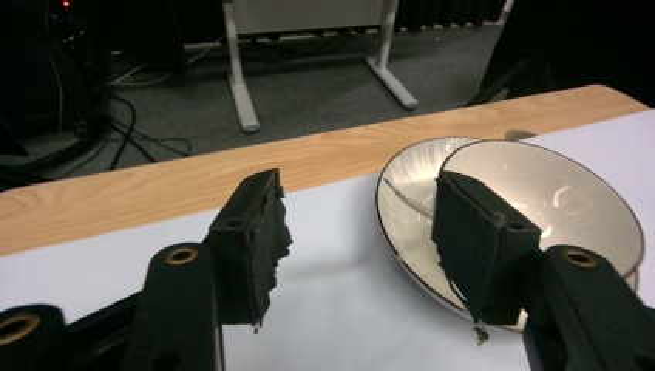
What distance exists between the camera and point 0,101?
107.6 cm

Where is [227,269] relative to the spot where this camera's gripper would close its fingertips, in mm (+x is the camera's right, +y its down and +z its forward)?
(-32, 11, -39)

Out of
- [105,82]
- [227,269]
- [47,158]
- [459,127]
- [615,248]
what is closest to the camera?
[227,269]

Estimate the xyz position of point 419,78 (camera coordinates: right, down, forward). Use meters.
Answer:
(0.487, -0.573, 1.779)

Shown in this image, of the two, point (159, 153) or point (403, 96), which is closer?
point (159, 153)

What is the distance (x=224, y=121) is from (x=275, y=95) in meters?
0.300

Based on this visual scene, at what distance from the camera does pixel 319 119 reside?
147.0cm

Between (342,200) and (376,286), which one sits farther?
(342,200)

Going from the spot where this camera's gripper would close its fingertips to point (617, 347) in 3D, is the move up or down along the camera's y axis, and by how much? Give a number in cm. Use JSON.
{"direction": "down", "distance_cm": 1.6}

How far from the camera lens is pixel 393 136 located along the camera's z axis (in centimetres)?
39.1

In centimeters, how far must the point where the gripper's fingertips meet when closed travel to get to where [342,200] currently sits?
17.5

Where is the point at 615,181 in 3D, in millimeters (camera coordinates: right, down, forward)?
(285, -4, 329)

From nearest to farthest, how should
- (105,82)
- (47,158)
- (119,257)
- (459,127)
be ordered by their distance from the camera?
1. (119,257)
2. (459,127)
3. (47,158)
4. (105,82)

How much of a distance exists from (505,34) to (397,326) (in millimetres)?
1527

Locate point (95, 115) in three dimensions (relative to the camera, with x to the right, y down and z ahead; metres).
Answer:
(-0.877, -0.266, 1.254)

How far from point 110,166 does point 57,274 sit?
3.758ft

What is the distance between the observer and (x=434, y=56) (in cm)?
199.2

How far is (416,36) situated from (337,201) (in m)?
2.228

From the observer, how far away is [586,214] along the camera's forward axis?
0.707ft

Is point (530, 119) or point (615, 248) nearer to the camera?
point (615, 248)

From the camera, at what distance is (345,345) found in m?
0.204

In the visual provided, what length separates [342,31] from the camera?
6.911 feet

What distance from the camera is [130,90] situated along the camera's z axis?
1554 millimetres

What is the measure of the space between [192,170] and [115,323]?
28.6 cm

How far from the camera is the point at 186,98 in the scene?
5.033ft

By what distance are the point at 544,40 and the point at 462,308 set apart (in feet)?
4.631

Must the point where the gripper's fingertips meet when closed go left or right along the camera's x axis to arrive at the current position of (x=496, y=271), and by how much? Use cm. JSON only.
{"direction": "right", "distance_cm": 2.9}
